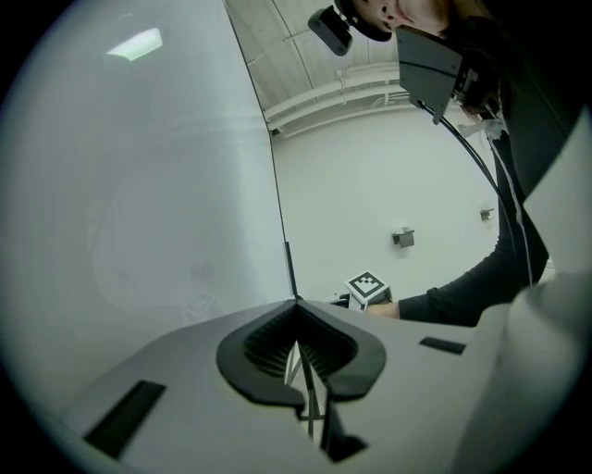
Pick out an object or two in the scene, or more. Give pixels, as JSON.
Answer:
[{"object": "whiteboard", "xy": [138, 185]}]

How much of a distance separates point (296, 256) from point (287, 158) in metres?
1.208

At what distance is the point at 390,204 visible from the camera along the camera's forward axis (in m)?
1.216

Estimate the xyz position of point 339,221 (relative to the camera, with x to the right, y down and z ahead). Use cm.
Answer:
(44.9, -13.7, 138.8)

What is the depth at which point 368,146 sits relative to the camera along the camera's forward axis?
1.296 m

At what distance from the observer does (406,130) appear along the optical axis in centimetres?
113.8

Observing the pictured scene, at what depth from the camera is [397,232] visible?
1096 millimetres

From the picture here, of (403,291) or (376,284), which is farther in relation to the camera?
(403,291)

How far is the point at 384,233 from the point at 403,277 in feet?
1.570

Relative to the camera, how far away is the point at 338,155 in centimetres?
141.0

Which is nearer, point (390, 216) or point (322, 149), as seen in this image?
point (390, 216)

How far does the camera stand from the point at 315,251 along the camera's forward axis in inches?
57.79

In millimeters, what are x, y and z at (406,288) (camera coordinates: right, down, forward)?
(1095, 529, 1126)

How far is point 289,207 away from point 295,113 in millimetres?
1063

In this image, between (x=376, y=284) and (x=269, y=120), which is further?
(x=269, y=120)

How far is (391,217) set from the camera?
1.211 meters

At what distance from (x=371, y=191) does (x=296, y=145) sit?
106.2 cm

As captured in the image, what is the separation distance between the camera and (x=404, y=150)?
45.58 inches
